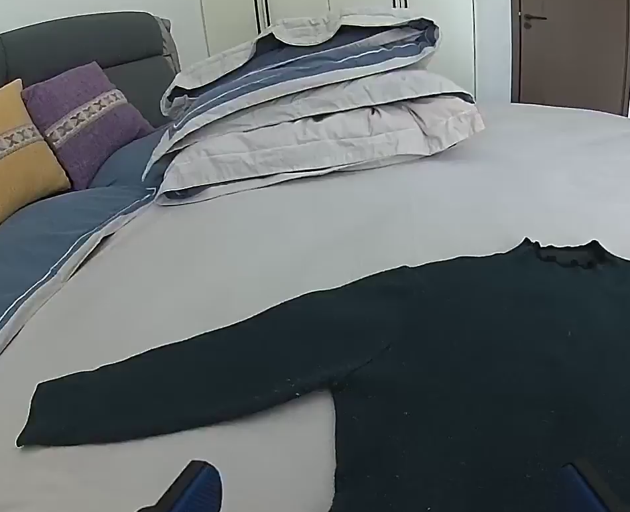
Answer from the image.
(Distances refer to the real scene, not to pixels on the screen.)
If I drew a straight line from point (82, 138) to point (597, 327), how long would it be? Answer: Around 133.4 centimetres
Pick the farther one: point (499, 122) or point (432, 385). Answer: Point (499, 122)
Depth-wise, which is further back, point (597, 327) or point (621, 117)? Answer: Point (621, 117)
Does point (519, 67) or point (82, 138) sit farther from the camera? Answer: Point (519, 67)
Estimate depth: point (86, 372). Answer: Around 41.7 centimetres
